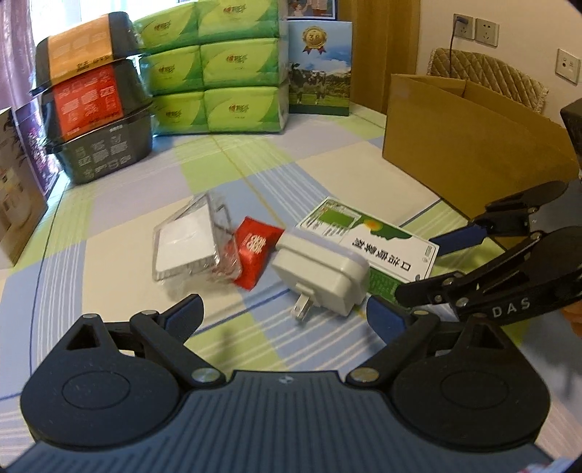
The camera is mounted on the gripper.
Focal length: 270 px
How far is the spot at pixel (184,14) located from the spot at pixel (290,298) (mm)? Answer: 445 millimeters.
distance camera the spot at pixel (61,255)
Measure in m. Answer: 0.237 meters.
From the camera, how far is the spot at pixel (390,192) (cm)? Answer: 31.2 centimeters.
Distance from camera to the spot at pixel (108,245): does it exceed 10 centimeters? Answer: Yes.
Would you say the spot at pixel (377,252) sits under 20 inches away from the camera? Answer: Yes.
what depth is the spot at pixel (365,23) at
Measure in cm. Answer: 58.0 centimeters.
